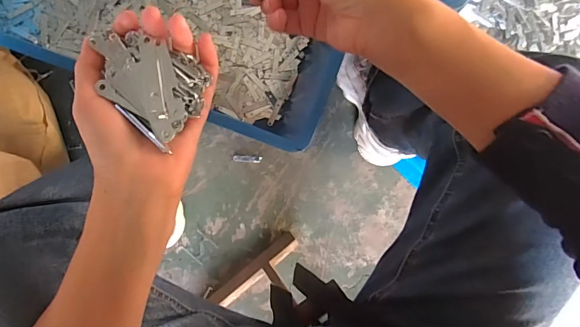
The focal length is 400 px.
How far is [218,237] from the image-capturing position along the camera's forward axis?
750mm

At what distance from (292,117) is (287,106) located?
0.024 m

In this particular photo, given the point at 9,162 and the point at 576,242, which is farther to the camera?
the point at 9,162

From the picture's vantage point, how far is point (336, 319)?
1.627ft

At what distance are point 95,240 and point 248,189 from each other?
52.3 centimetres

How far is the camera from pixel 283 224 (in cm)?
77.1

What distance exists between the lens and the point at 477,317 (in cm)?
38.5

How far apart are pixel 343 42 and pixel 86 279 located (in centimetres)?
22.3

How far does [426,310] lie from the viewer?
41.6 centimetres

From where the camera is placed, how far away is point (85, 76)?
0.785 ft

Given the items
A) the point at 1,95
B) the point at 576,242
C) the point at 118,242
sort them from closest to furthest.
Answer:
the point at 118,242 < the point at 576,242 < the point at 1,95

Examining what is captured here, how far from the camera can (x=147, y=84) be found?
0.778 feet

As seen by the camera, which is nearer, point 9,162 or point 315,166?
point 9,162

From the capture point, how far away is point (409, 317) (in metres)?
0.426

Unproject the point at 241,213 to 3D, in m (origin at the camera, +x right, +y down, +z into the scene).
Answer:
(-0.096, 0.095, 0.752)

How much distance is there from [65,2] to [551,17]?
894 mm

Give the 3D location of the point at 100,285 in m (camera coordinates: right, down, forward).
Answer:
(-0.112, 0.072, 0.226)

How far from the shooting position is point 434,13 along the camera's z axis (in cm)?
24.2

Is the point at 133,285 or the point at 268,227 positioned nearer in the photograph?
the point at 133,285

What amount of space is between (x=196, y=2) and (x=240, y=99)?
185 millimetres

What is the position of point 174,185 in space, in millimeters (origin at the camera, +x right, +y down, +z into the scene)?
(-71, 14, 237)

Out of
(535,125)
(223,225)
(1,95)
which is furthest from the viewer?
(223,225)

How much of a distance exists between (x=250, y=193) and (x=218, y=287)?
0.633 feet
